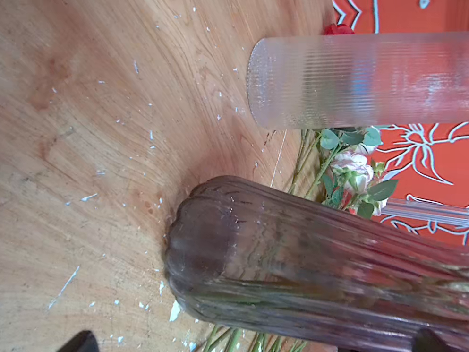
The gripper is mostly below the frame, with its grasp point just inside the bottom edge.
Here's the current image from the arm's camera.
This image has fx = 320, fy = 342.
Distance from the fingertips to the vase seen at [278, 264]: ninety-eight millimetres.
